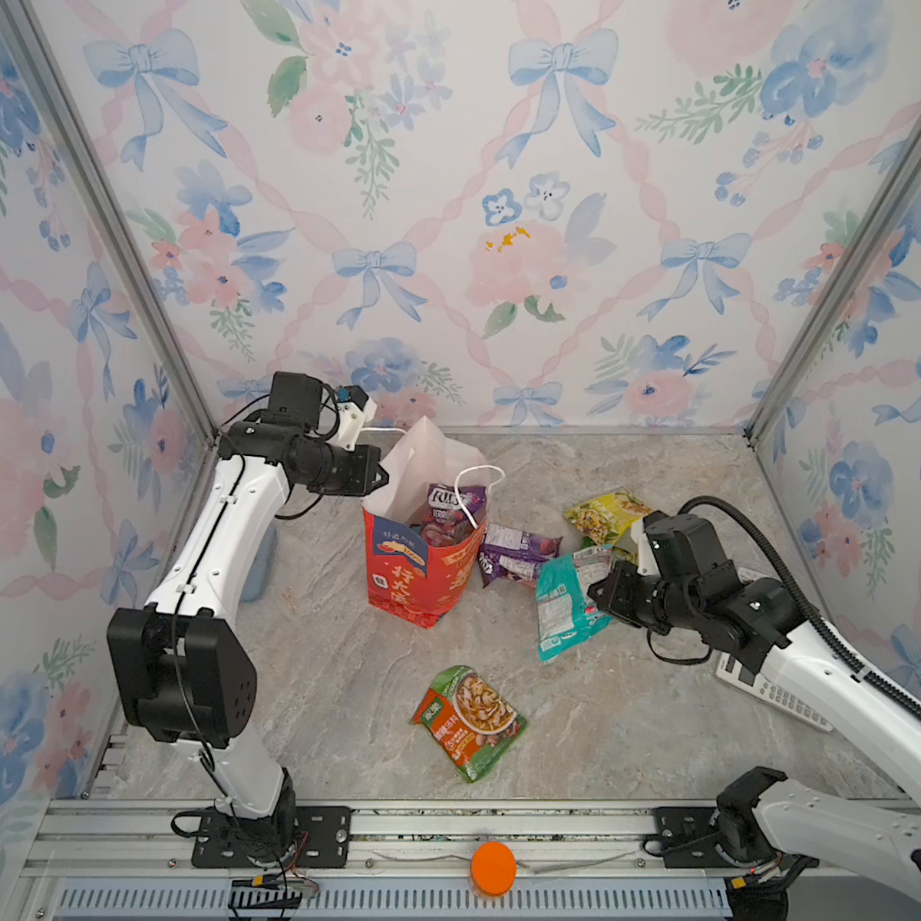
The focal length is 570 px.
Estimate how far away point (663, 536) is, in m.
0.606
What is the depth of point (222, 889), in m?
0.721
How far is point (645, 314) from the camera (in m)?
1.061
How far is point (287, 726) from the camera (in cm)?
84.9
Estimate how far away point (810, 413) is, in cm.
110.7
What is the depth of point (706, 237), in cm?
95.1
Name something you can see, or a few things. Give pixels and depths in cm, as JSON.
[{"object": "orange round button", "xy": [493, 864], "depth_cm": 65.9}, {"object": "orange green noodle packet", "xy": [476, 726], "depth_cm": 83.9}]
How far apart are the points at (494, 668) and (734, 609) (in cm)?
44.6
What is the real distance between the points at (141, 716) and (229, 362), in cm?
81.2
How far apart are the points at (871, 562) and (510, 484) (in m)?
0.617
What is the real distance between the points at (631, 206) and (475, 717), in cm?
83.1
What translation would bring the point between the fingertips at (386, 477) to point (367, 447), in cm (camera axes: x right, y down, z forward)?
-1.3, -3.6, -10.5
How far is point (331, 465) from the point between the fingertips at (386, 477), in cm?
14.1
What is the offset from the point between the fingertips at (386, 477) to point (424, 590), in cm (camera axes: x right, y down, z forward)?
5.4, 17.2, 3.4
